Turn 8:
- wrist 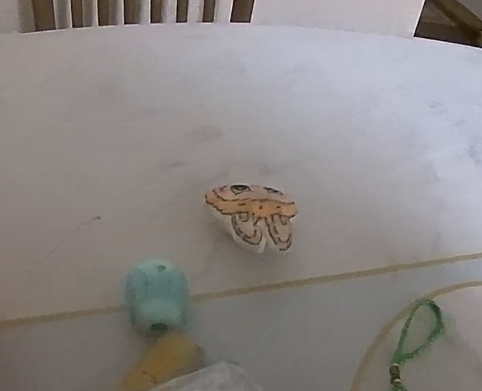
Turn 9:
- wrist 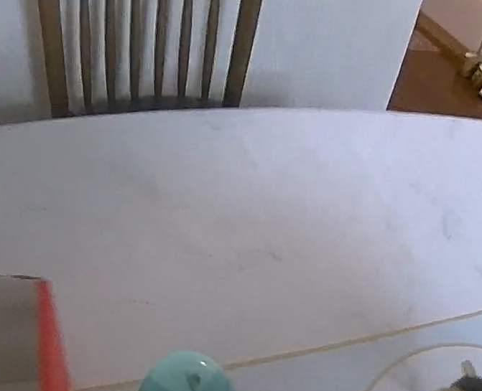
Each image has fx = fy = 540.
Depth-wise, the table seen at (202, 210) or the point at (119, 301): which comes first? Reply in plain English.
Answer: That would be the point at (119, 301).
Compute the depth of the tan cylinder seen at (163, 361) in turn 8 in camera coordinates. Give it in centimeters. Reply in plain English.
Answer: The depth is 22.4 centimeters.
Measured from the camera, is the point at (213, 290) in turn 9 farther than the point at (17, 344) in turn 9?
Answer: Yes.
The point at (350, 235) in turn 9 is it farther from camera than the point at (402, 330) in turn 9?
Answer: Yes.
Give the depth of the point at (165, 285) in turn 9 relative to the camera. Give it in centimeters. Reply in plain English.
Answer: About 40.0 centimeters from the camera.
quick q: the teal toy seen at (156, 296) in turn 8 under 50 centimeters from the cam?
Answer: Yes.
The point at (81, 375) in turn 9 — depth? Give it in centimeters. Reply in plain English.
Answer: Estimated at 33.1 centimeters.
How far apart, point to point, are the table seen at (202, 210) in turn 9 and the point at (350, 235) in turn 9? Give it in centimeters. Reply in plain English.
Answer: They're about 12.6 centimeters apart.
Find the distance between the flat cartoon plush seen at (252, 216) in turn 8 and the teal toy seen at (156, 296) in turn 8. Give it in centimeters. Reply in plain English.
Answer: 6.8 centimeters or so.
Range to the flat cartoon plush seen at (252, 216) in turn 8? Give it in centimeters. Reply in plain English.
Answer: It's roughly 28.2 centimeters from the lens.
